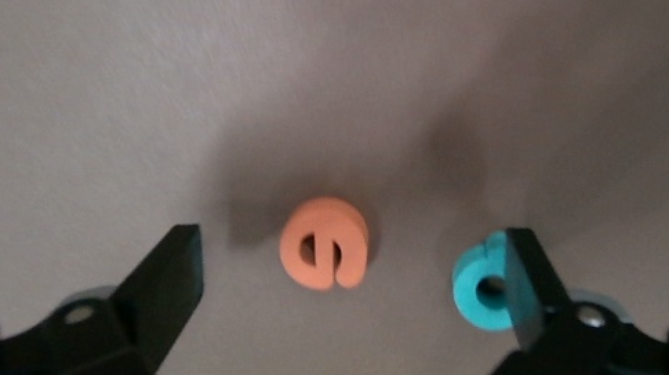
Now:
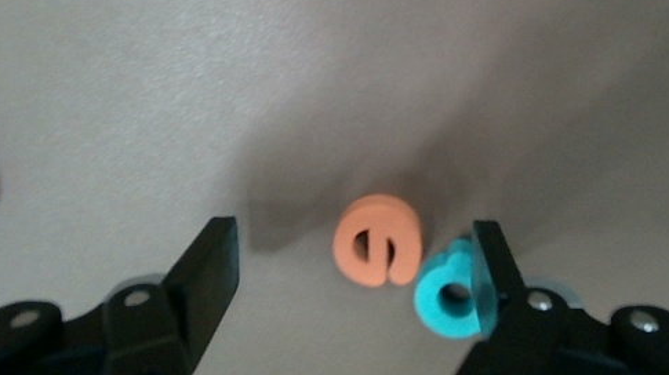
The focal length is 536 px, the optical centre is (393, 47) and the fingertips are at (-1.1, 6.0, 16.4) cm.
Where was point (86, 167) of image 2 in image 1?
[33, 175]
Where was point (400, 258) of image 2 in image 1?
[346, 261]
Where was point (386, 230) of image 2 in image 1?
[332, 235]
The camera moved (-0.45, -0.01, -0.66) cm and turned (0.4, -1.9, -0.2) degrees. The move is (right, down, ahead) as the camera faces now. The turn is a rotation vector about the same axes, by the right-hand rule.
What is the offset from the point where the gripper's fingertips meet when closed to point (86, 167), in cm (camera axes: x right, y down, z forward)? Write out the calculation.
Match in image 1: (33, 175)
Lens distortion: small
With the camera's turn undone = (33, 175) rotated by (-0.4, 1.9, 0.2) degrees = (57, 175)
Parallax in x = 57 - 86 = -29 px
Pixels from centre = 57 - 393 = -336 px
Depth = (focal length * move right - pixels from centre * move ahead) / parallax = (536 * (-0.45) - (-336) * (-0.66)) / (-29) = (-241.2 - 221.76) / (-29) = -462.96 / (-29) = 16.0 cm
Right of the camera = (x - centre x) * depth / focal length = (86 - 393) * 16.0 / 536 = -9.2 cm
Down from the camera = (y - centre y) * depth / focal length = (167 - 47) * 16.0 / 536 = 3.6 cm
From the fingertips = (right, down, depth) - fingertips = (-9.2, 3.6, 16.0) - (-1.1, 6.0, 16.4) = (-8.1, -2.4, -0.4) cm
Between the fingers? no
